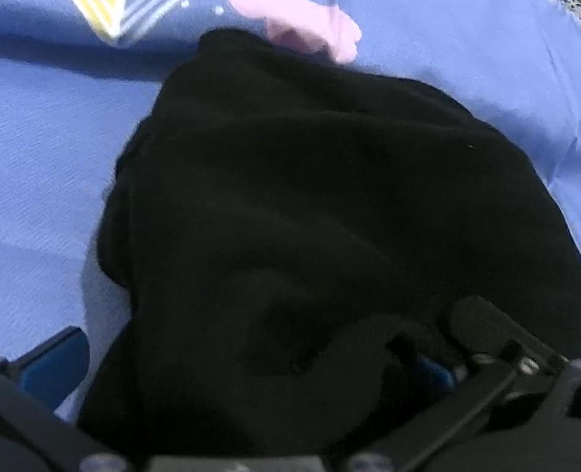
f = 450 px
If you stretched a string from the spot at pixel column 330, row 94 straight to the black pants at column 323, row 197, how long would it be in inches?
1.9 inches.
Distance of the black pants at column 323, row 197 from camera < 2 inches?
No.
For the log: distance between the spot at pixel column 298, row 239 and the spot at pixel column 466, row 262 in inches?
2.6 inches.
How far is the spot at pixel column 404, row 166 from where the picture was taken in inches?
6.3 inches.
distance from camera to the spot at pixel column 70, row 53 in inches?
8.2 inches.
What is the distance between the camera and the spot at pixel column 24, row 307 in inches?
5.5 inches.
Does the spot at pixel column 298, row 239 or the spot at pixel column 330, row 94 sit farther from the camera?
The spot at pixel column 330, row 94.
